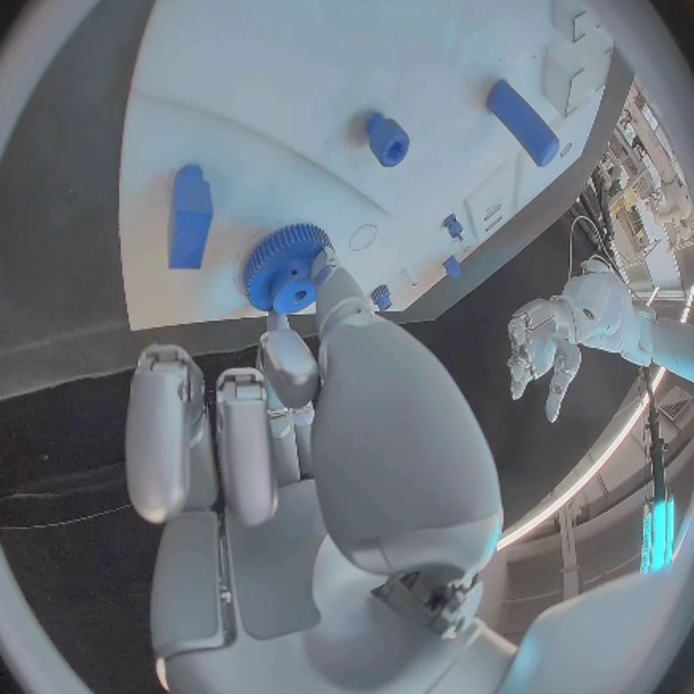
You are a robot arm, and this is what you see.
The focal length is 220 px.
Tell me the distance from the viewpoint to the point at [196, 329]. Answer: approx. 5.6 inches
Range to the point at [351, 246]? Answer: approx. 6.0 inches
Distance from the point at [261, 153] to the point at [239, 150]? Answer: approx. 0.4 inches
What distance is the point at [261, 153] from the camera at? Answer: approx. 2.6 inches
Check which of the point at [324, 215] and the point at [239, 150] is farther from the camera. Answer: the point at [324, 215]
Tell me how far it is between the point at [196, 329] and the point at [313, 161]. Answer: approx. 5.3 inches
